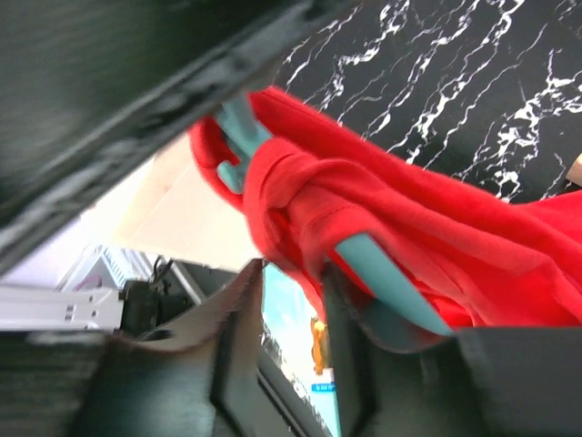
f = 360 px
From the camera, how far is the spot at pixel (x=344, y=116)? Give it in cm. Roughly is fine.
55 cm

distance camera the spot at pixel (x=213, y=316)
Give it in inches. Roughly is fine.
3 in

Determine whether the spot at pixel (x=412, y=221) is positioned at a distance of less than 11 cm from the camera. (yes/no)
no

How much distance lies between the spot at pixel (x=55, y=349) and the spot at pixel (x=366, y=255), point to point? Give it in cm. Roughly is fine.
10 cm

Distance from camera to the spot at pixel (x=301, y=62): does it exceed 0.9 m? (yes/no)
no

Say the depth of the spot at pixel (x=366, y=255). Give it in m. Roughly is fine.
0.13 m

